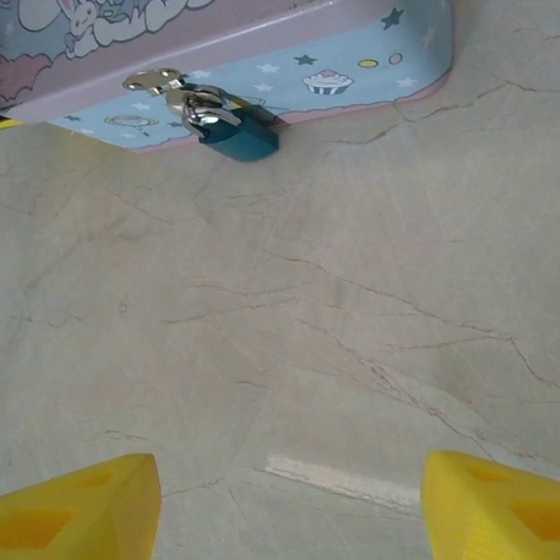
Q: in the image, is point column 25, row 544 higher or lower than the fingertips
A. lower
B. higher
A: A
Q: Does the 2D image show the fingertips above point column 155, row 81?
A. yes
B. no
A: B
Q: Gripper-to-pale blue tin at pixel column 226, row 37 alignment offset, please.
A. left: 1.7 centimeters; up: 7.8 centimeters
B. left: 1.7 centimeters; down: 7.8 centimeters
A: A
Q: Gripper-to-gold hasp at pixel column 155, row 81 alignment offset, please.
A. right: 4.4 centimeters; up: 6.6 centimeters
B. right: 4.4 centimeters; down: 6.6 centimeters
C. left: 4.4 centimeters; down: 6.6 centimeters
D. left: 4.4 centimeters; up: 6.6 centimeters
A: D
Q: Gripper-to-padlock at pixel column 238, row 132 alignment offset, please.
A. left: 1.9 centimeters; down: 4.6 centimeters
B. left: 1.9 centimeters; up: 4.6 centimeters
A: B
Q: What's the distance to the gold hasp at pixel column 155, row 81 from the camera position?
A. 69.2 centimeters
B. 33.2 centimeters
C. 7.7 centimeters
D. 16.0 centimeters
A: D
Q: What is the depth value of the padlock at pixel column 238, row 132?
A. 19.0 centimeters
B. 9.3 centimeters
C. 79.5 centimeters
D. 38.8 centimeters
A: A
